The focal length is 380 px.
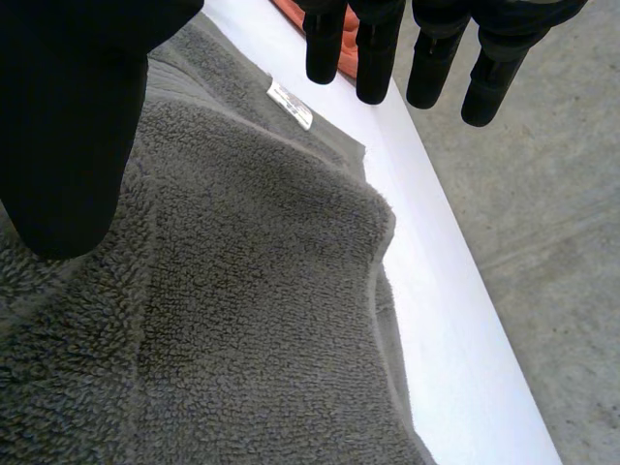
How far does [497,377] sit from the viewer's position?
40.6 centimetres

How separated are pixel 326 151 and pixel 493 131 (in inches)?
14.88

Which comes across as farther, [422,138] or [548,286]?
[422,138]

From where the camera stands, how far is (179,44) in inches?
8.98

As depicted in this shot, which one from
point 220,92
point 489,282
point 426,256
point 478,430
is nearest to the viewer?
point 220,92

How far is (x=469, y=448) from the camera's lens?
1.000 ft

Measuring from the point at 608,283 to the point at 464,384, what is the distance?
243 millimetres

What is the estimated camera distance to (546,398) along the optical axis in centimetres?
45.6

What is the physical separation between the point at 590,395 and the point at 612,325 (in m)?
0.08

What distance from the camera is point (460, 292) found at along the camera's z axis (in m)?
0.44

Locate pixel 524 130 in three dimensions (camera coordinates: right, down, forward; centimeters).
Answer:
(31.5, -14.3, 54.7)

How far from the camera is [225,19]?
0.34m

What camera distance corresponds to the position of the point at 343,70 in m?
0.47

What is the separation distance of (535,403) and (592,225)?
9.03 inches

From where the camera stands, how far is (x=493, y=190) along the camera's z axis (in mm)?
558

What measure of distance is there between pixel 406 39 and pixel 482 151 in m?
0.31

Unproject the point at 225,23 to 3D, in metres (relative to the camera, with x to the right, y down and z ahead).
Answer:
(-0.072, -0.182, 0.336)

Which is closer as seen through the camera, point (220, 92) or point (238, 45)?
point (220, 92)

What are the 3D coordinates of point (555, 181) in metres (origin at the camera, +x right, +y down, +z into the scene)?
(0.331, -0.063, 0.504)

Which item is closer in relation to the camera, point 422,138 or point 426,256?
point 426,256

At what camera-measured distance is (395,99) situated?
648mm

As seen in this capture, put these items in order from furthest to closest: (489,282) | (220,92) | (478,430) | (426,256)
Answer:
(489,282) > (426,256) > (478,430) > (220,92)

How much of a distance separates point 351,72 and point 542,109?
28.6cm
